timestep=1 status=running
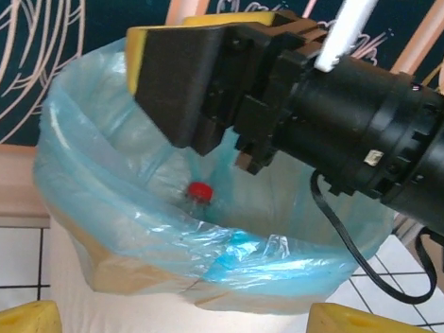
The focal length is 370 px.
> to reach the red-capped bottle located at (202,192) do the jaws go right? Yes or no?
yes
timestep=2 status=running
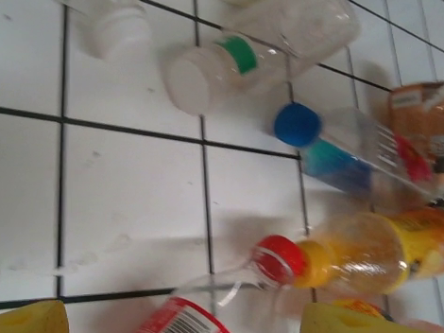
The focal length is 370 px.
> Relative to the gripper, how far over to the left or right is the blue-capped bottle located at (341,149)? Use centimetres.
12.0cm to the right
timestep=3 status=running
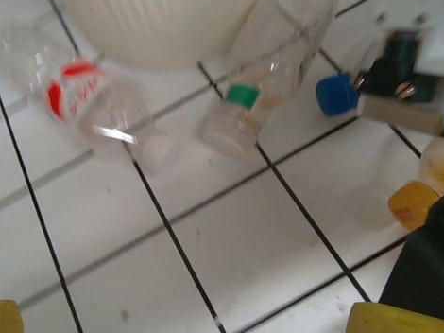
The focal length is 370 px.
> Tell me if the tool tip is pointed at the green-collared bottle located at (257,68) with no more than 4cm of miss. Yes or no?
no
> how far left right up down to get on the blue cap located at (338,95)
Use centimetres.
11.8cm to the right; 0.7cm up
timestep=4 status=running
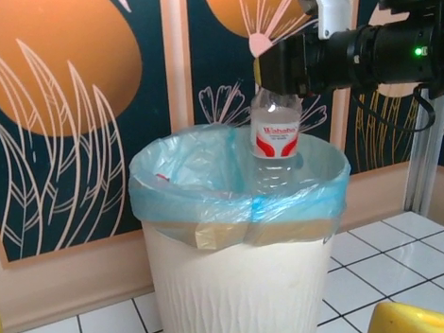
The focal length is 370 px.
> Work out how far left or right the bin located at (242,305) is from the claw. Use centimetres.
6.6cm to the right
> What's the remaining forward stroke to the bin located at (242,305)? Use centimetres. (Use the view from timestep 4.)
23.4cm
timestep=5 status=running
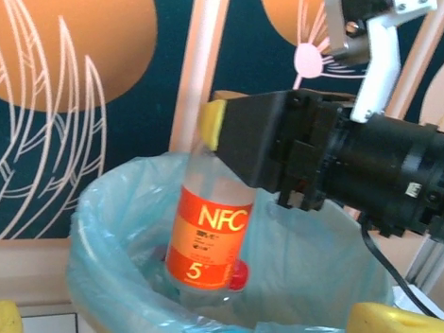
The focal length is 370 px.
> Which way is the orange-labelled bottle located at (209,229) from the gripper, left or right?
right
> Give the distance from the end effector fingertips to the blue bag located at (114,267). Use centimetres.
16.5cm
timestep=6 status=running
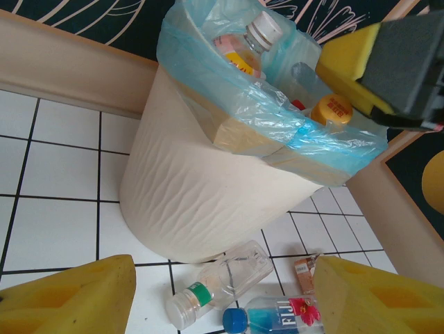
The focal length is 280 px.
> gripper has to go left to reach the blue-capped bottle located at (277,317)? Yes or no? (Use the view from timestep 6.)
no
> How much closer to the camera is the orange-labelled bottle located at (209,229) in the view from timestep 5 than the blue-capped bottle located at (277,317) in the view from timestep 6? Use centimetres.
10.2cm
